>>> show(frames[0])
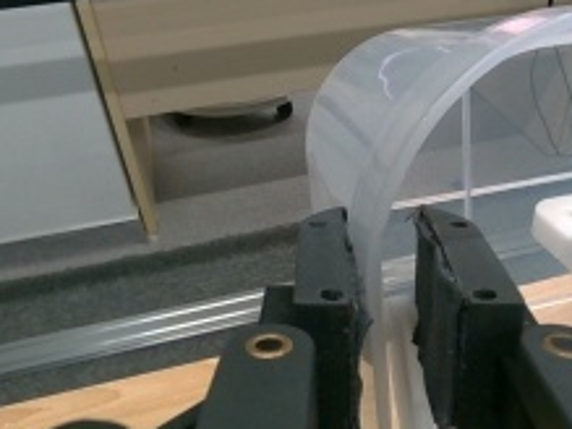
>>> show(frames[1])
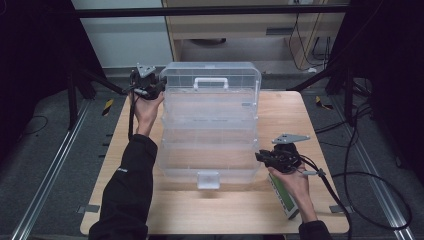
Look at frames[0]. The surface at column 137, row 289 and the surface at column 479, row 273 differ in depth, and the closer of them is the surface at column 479, row 273.
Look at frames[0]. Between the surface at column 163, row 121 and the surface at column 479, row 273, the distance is 6.3 ft.
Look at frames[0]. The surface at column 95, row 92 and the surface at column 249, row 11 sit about 1.2 ft from each other.
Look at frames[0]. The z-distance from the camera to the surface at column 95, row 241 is 4.7 ft.
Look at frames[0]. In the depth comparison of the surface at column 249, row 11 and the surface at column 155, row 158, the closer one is the surface at column 249, row 11.
